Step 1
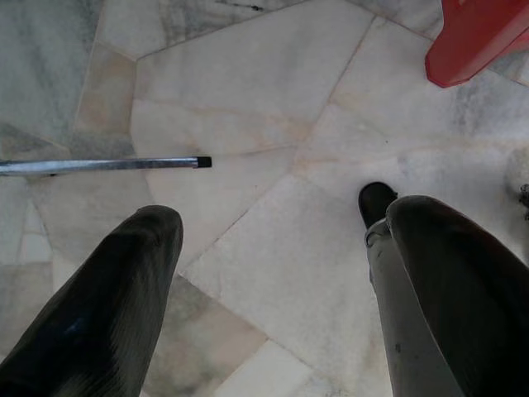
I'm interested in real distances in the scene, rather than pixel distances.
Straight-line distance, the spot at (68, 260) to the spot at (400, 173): 74.9 cm.
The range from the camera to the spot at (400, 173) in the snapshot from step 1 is 60.3 cm.
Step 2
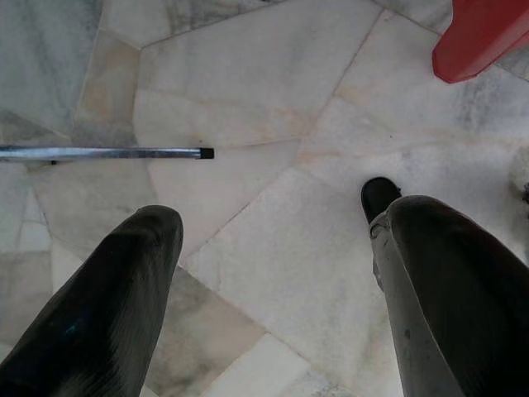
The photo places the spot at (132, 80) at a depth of 69.4 cm.
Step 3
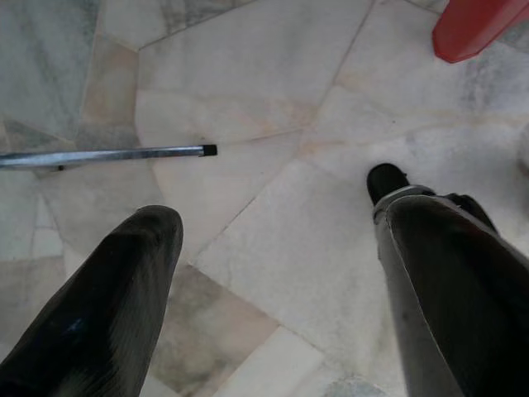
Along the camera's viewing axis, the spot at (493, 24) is 42.9 cm out.
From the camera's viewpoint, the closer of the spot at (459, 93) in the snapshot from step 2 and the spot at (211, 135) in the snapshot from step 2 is the spot at (459, 93) in the snapshot from step 2.
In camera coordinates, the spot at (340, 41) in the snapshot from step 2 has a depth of 60.1 cm.
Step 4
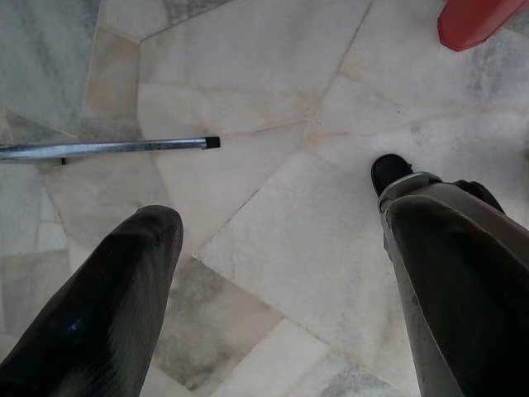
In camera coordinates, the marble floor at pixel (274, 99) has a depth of 62.4 cm.
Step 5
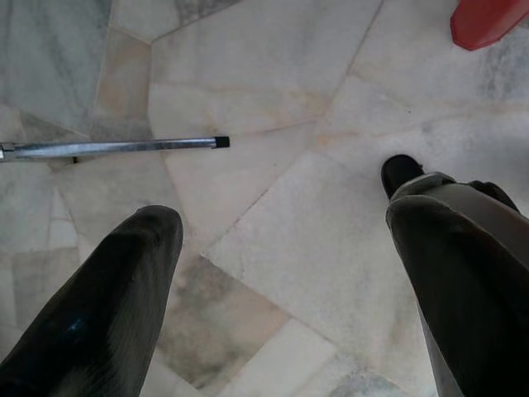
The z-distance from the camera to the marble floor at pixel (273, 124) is 63.7 cm.
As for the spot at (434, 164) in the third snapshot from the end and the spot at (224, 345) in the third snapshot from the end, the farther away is the spot at (224, 345) in the third snapshot from the end.
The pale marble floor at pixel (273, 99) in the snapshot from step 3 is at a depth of 63.2 cm.
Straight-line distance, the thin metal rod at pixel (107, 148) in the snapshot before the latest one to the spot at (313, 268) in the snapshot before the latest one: 41.9 cm.
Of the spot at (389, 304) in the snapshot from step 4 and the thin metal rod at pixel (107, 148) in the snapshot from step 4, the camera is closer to the thin metal rod at pixel (107, 148) in the snapshot from step 4.
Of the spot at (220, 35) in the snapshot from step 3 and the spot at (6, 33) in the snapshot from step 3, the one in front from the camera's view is the spot at (220, 35) in the snapshot from step 3.
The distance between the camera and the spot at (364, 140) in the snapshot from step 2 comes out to 60.9 cm.
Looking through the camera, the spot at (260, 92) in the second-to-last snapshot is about 62.7 cm away.
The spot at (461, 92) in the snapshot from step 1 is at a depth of 57.2 cm.
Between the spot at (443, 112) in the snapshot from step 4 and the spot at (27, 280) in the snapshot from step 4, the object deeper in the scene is the spot at (27, 280) in the snapshot from step 4.
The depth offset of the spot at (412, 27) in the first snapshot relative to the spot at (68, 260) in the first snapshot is -20.4 cm.
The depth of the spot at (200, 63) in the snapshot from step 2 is 65.7 cm.
